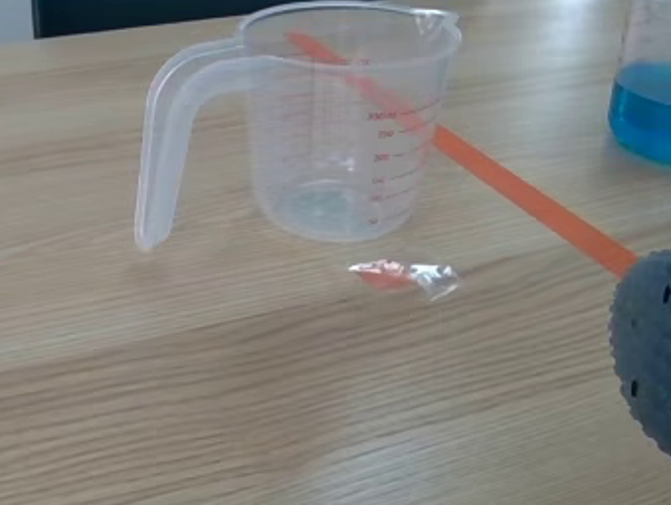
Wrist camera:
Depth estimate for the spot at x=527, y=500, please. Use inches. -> roughly 9.4 in
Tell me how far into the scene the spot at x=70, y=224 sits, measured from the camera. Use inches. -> roughly 14.1 in
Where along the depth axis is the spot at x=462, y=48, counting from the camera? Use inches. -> roughly 23.8 in
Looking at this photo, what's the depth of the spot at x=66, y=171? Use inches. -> roughly 16.0 in
